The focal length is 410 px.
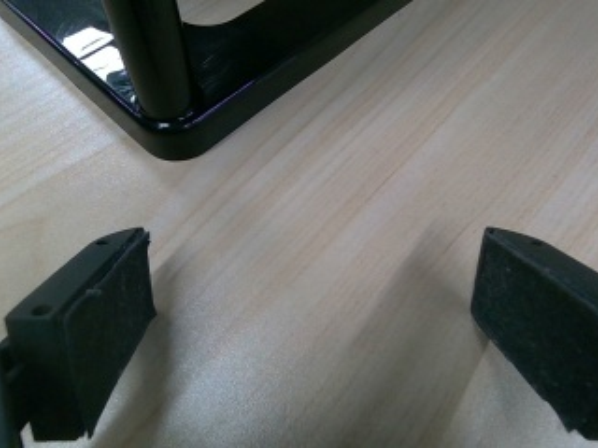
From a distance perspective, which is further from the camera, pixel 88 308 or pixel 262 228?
pixel 262 228

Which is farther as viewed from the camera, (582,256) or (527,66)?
(527,66)

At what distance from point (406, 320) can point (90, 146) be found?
10.5cm

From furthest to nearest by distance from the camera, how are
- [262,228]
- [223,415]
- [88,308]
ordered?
[262,228], [223,415], [88,308]

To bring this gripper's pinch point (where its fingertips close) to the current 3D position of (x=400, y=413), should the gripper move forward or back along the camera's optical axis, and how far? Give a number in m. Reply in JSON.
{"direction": "back", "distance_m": 0.021}

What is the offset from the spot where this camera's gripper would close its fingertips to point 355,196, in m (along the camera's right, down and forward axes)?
(0.014, -0.015, 0.006)

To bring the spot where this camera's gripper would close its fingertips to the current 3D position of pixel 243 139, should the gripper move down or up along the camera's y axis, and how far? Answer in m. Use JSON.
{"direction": "up", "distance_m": 0.034}

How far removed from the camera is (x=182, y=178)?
119 mm

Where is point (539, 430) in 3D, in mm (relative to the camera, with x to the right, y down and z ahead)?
(54, 46, 94)

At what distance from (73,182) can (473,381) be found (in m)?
0.120

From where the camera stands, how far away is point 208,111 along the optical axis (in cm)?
11.7

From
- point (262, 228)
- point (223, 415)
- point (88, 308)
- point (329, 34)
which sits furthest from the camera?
point (329, 34)

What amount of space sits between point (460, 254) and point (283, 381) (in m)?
0.059

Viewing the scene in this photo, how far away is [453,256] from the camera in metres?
0.113

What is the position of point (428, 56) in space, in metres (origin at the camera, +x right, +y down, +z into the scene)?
(0.047, -0.061, 0.151)

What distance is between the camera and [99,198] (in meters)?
0.114

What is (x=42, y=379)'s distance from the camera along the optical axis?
0.058m

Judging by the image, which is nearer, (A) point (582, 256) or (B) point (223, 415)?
(B) point (223, 415)

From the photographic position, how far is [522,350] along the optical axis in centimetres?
7.8

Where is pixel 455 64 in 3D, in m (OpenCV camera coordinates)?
(0.056, -0.058, 0.150)

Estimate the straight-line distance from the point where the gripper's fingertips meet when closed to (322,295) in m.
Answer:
0.015

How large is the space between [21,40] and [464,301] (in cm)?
17.3

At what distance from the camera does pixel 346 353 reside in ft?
0.323

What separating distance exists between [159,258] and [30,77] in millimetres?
87

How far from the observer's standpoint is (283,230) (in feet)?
0.371

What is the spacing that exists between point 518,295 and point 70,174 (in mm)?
120

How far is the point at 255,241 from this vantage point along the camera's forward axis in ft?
0.363
